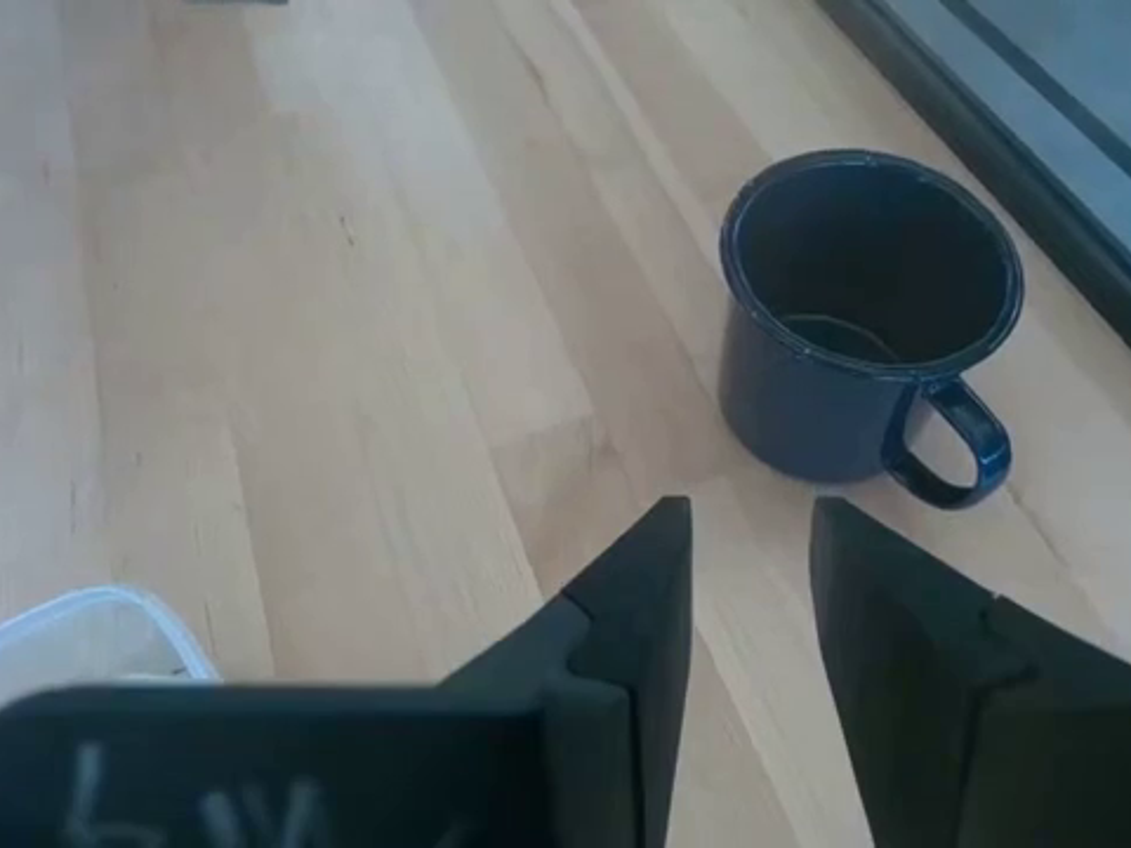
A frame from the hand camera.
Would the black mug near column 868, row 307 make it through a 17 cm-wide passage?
Yes.
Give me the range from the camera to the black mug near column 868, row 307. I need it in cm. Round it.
33
